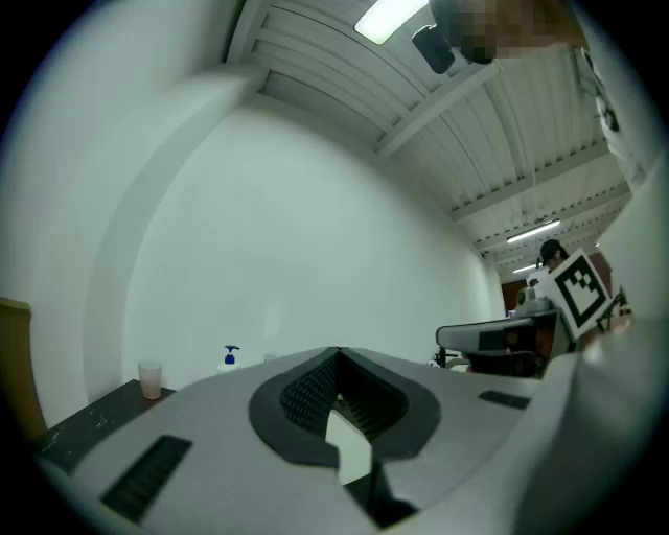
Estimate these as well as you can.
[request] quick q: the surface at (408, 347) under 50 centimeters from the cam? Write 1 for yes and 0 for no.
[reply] 0
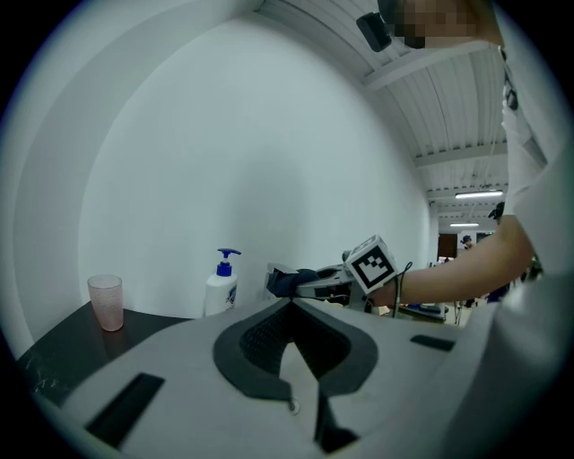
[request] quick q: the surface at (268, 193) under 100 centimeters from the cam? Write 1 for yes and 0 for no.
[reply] 1
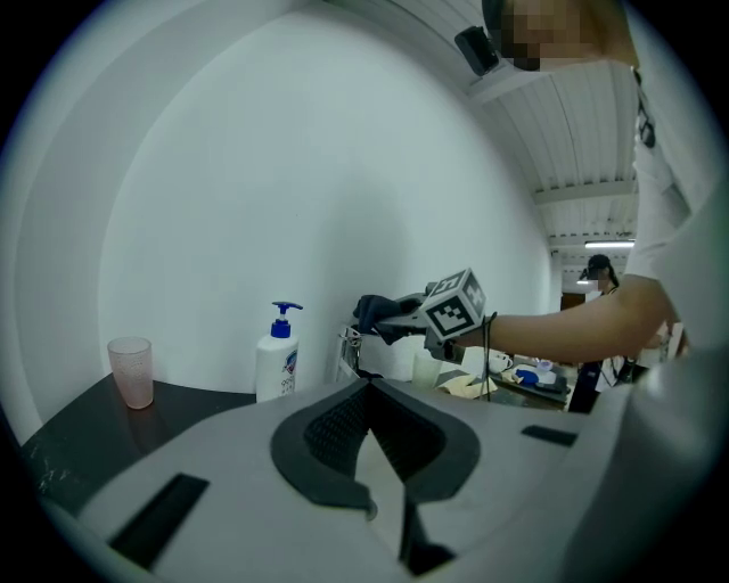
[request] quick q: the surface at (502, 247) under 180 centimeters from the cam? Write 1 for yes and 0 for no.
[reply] 1
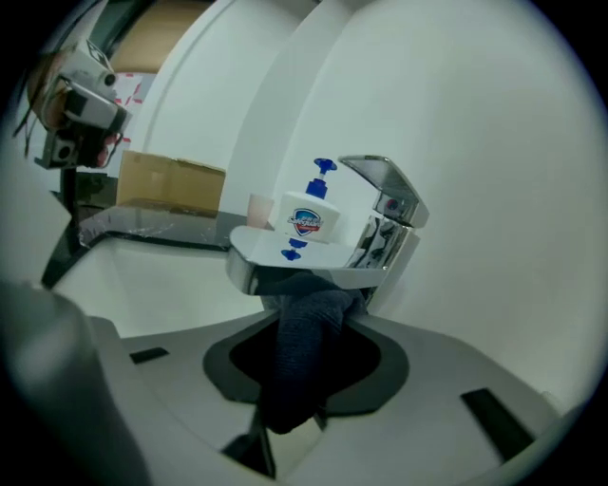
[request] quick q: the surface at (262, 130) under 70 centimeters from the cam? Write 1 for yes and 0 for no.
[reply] 1
